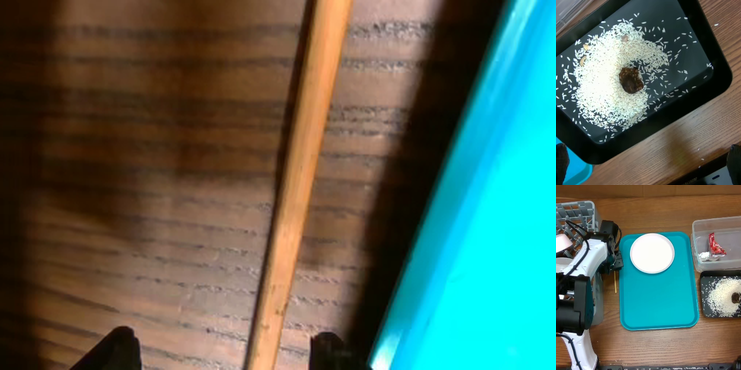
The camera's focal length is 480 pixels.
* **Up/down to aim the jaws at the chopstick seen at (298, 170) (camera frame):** Up
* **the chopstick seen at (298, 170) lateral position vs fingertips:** Right by 17 millimetres
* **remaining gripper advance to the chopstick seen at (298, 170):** 24 millimetres
